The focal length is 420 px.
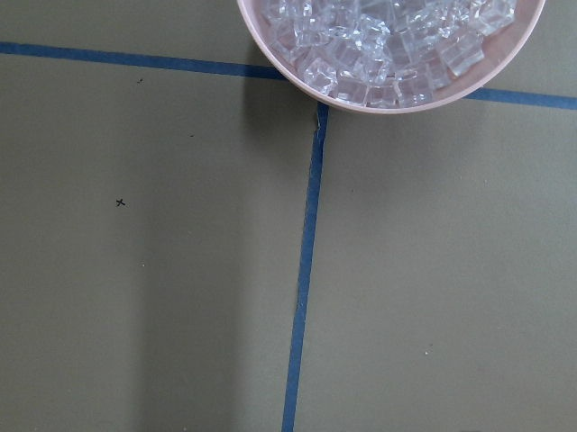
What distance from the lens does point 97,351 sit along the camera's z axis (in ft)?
1.215

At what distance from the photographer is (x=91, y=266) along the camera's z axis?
36.8 centimetres

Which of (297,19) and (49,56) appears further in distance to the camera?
(49,56)

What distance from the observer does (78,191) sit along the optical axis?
366mm

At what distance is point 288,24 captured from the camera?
30.3 cm

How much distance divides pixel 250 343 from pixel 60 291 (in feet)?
0.571

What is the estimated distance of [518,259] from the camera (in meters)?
0.362

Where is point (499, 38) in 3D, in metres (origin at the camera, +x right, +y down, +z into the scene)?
(0.146, -0.123, 0.288)

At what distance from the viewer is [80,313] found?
36.9cm

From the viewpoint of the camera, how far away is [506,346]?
1.195 feet

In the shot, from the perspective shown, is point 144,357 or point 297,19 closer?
point 297,19

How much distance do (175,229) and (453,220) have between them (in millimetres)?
242

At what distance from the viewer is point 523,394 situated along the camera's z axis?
1.198 ft

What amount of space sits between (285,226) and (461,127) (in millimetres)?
174

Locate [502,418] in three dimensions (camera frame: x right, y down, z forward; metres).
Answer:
(0.188, 0.180, 0.366)

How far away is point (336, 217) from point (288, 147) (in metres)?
0.074

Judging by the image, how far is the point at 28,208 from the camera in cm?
36.7

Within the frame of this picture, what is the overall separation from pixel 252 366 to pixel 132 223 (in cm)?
16.5

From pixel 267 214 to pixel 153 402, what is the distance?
19.6 cm

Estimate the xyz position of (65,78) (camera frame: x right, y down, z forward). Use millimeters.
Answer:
(-196, -119, 363)
